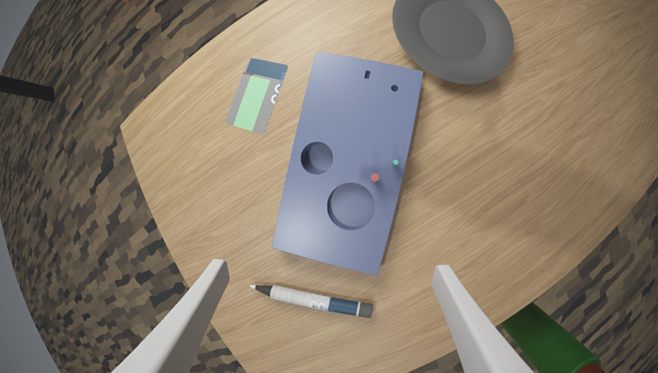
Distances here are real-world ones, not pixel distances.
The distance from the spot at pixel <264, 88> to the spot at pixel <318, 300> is 24.8 centimetres.
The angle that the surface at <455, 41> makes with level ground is 0°.
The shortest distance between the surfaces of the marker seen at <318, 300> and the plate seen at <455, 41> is 25.4 centimetres.
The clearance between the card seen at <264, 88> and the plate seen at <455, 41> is 12.7 centimetres.
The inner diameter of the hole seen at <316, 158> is 3.3 centimetres.
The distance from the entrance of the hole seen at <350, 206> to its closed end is 1.0 centimetres.
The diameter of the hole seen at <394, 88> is 0.7 centimetres.
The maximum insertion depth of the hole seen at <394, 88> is 0.7 centimetres.
